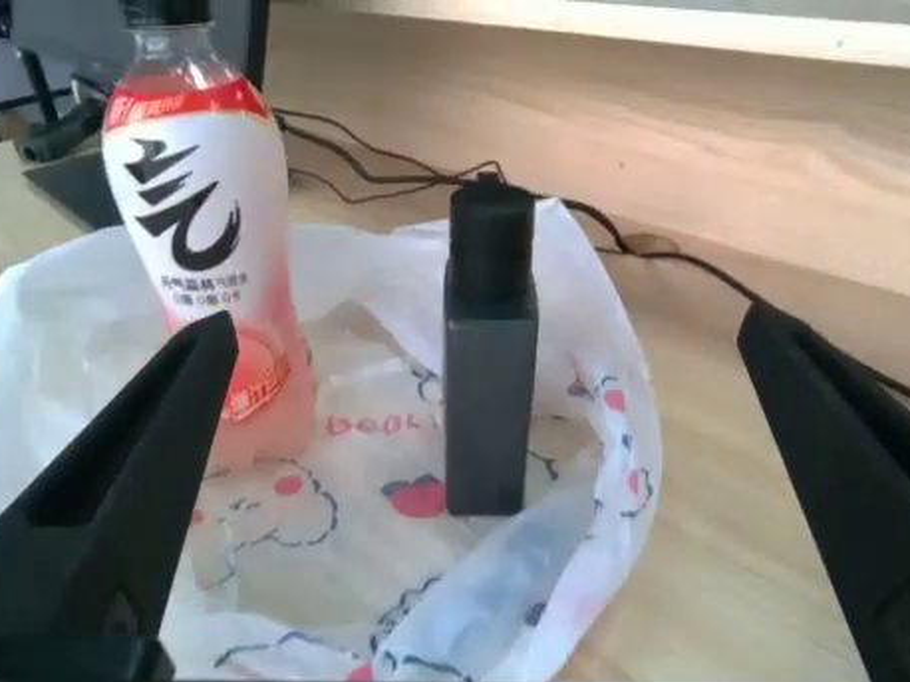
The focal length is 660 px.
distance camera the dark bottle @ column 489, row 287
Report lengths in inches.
roughly 9.6 inches

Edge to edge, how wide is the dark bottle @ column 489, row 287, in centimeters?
roughly 3.3 centimeters

